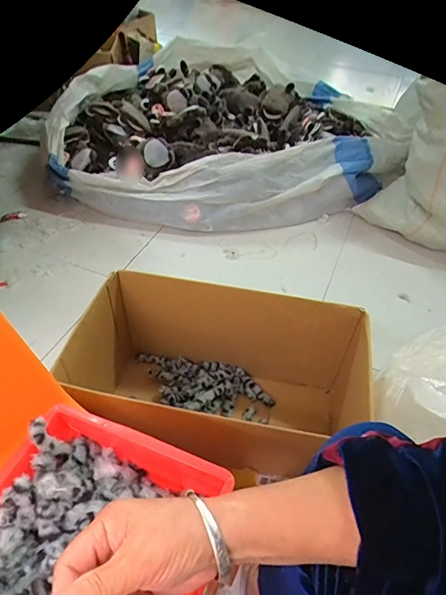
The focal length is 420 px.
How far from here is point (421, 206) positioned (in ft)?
3.915

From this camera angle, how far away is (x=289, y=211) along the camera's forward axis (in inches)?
53.15

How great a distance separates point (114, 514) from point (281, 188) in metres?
1.125

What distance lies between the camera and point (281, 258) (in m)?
1.300

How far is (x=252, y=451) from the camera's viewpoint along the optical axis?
0.688 meters

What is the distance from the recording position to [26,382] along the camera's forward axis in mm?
508

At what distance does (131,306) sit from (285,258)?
56.0 cm

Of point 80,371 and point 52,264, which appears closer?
point 80,371

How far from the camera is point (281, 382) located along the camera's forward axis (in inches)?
39.21

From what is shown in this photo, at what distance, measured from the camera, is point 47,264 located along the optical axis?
4.088 feet

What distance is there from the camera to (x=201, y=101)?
1542 millimetres

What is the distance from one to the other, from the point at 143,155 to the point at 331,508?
4.116ft

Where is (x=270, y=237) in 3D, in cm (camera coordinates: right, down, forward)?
(15.0, -19.0, 132.9)

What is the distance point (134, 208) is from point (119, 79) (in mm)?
627

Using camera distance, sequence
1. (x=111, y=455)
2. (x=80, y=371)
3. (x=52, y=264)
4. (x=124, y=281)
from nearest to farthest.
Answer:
1. (x=111, y=455)
2. (x=80, y=371)
3. (x=124, y=281)
4. (x=52, y=264)

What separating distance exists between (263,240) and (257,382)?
495 millimetres

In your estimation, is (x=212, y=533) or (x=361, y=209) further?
(x=361, y=209)

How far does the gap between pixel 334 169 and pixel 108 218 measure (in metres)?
0.742

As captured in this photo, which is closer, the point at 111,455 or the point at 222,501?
the point at 222,501

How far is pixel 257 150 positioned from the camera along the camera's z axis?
1280mm

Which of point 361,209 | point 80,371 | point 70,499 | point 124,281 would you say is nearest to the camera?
point 70,499

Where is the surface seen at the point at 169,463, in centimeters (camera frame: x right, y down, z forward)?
(-6.1, 18.8, 48.0)

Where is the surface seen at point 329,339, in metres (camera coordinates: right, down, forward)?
(0.215, 0.086, 0.855)
